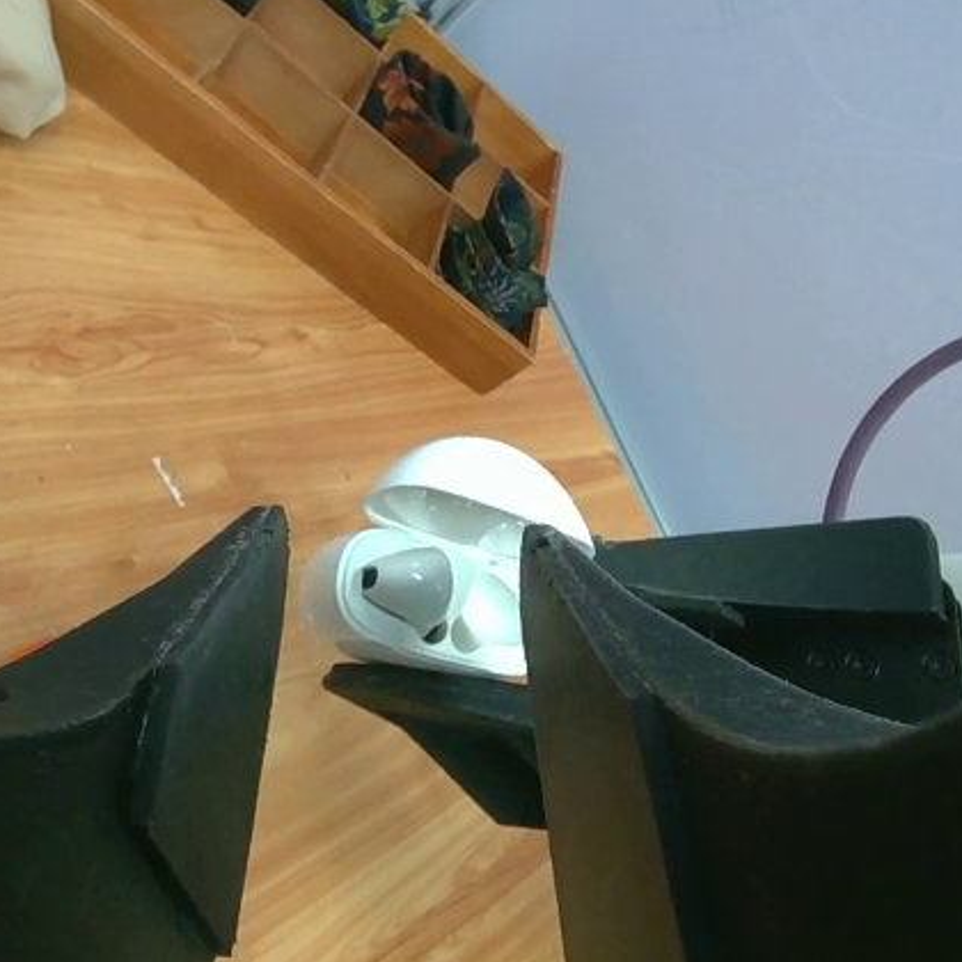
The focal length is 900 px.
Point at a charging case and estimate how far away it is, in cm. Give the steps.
Pixel: (463, 500)
Edges: (392, 663), (513, 447)
Apparent size = sqrt((513 - 392)^2 + (663 - 447)^2) = 248 px
Real size ≈ 4.5 cm
Depth = focal length * real size / apparent size = 900 * 4.5 / 248 = 16.3 cm
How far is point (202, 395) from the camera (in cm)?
44.9
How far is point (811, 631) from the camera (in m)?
0.198
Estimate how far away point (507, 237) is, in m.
0.556
